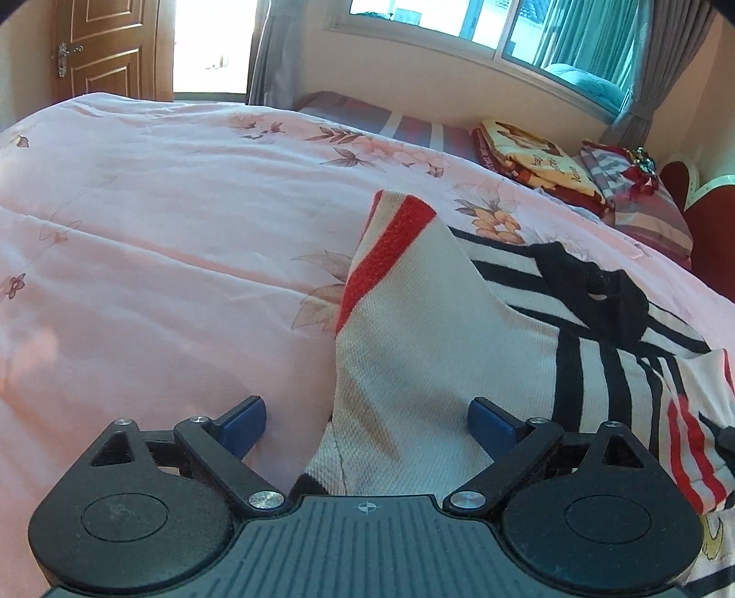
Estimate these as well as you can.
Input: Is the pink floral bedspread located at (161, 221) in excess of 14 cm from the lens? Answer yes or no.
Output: yes
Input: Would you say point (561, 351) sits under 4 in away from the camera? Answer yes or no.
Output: no
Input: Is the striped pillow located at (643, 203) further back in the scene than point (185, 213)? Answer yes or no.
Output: yes
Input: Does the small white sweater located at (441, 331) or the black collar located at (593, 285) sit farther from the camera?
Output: the black collar
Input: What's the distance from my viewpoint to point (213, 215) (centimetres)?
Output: Depth: 23.3 cm.
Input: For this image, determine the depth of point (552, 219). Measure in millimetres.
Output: Looks like 346 mm.
